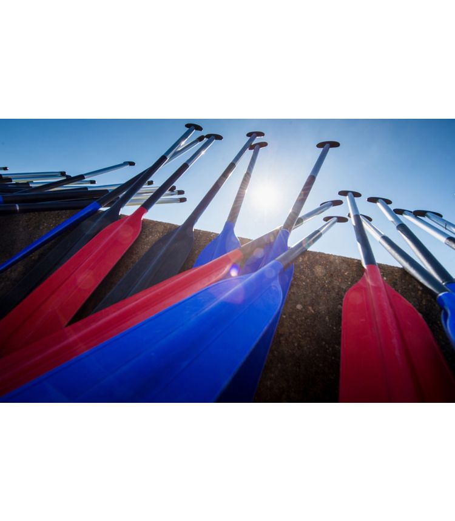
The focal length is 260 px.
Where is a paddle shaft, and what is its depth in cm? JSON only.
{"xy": [78, 178], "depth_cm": 201.8}
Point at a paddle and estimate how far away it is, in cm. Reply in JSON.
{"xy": [286, 277], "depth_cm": 93.2}
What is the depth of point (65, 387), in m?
0.53
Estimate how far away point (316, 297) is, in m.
0.90
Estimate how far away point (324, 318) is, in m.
0.83
